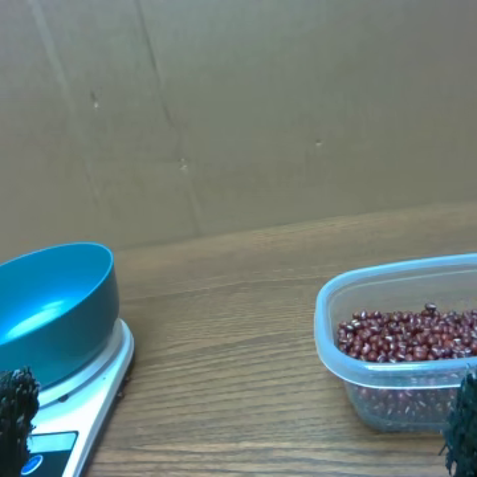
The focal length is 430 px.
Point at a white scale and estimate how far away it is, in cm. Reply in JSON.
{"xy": [76, 403], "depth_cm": 34.8}
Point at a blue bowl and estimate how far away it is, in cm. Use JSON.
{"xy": [29, 316], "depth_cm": 44.2}
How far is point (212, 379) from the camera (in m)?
0.374
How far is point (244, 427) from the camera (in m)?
0.320
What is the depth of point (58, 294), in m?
0.450
